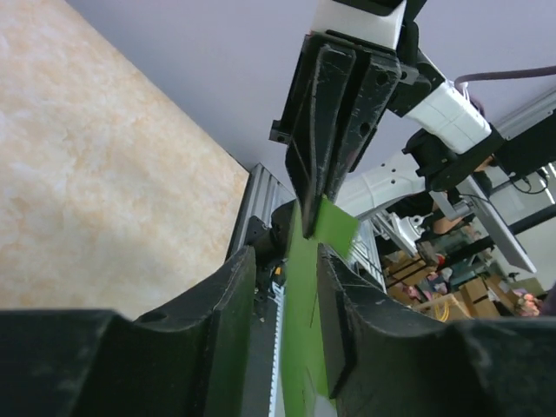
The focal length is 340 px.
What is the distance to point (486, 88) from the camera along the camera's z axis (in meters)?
0.760

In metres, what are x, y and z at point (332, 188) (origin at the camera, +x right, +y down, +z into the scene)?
(0.033, -0.014, 0.226)

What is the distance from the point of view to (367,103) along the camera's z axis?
0.720 ft

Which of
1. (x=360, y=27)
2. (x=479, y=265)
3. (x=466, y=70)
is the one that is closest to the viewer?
(x=360, y=27)

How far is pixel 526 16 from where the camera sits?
2.169ft

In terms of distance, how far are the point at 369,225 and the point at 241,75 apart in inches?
31.81

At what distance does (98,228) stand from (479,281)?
4354 millimetres

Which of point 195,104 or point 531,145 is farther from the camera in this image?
point 531,145

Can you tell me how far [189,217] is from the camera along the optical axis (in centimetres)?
58.3

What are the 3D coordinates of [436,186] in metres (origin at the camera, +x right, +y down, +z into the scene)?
(0.244, -0.036, 0.536)

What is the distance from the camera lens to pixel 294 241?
0.927 feet

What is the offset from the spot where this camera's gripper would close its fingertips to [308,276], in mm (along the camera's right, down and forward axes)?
(17, 26, 80)

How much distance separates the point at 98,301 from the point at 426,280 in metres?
4.162

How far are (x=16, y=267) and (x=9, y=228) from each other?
4.5 centimetres

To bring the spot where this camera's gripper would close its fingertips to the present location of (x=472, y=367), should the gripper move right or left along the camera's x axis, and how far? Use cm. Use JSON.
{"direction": "right", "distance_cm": 1.6}

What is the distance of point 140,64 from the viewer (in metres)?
0.752

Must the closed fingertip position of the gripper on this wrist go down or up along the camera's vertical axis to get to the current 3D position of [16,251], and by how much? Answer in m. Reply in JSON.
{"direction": "down", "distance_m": 0.025}

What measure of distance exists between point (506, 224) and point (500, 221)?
18mm

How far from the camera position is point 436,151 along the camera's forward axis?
1.668 feet

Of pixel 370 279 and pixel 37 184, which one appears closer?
pixel 37 184

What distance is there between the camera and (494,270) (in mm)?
4371

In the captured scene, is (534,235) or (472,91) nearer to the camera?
(472,91)

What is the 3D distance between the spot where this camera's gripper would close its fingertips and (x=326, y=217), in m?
0.070

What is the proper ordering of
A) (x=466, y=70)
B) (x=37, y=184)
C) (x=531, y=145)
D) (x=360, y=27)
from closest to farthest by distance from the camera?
1. (x=360, y=27)
2. (x=37, y=184)
3. (x=466, y=70)
4. (x=531, y=145)

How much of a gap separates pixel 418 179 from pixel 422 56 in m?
0.242

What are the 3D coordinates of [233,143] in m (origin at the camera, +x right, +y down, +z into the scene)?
(-0.125, -0.166, 0.864)

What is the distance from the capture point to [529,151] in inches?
35.44
